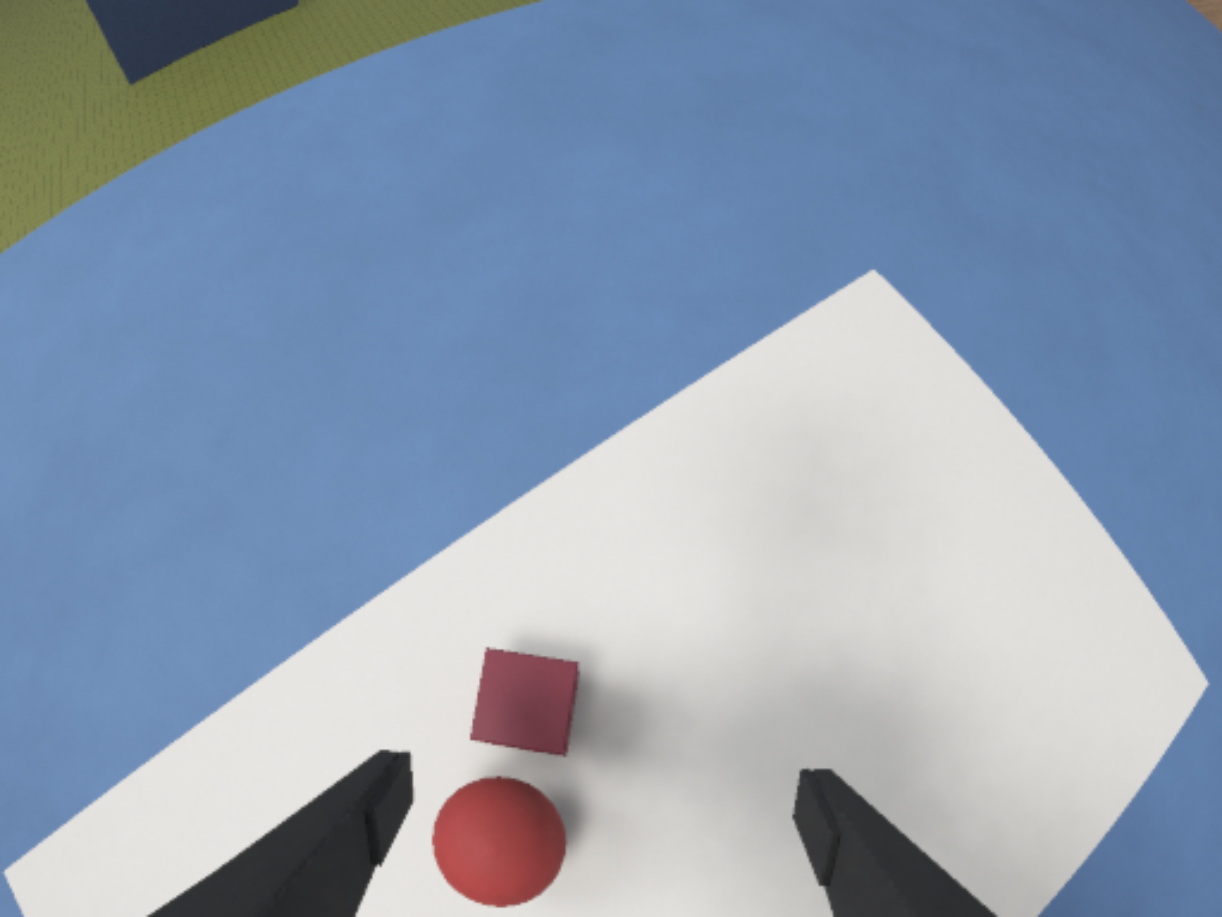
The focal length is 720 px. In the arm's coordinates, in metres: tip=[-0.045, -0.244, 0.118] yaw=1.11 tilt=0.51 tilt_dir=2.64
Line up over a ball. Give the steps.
Ball: at (500, 841)
Where the gripper would land: (597, 781)
Offset right in the image ≈ -0.029 m
Offset up in the image ≈ -0.019 m
Image right, in the arm's axes = (cos(yaw), sin(yaw)) = (cos(1.11), sin(1.11)) = (0.445, 0.896)
Image up, in the arm's axes = (-sin(yaw), cos(yaw)) = (-0.896, 0.445)
Move = offset right × image right + offset up × image up = -0.029 × (0.445, 0.896) + (-0.019) × (-0.896, 0.445) = (0.004, -0.034) m
Goal = tip + move = (-0.045, -0.244) + (0.004, -0.034) = (-0.041, -0.278) m
Distance to move = √(0.004² + (-0.034)²) = 0.034 m
Lined up before moving (within 0.02 m)? 0.034 ≥ 0.02, so no
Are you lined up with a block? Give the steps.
Block: at (526, 703)
Where the gripper would land: (597, 781)
Offset right in the image ≈ -0.024 m
Offset up in the image ≈ 0.024 m
Image right, in the arm's axes = (cos(yaw), sin(yaw)) = (cos(1.11), sin(1.11)) = (0.445, 0.896)
Image up, in the arm's axes = (-sin(yaw), cos(yaw)) = (-0.896, 0.445)
Move = offset right × image right + offset up × image up = -0.024 × (0.445, 0.896) + 0.024 × (-0.896, 0.445) = (-0.032, -0.011) m
Goal = tip + move = (-0.045, -0.244) + (-0.032, -0.011) = (-0.077, -0.255) m
Distance to move = √((-0.032)² + (-0.011)²) = 0.034 m
Lined up (within 0.02 m)? 0.034 ≥ 0.02, so no
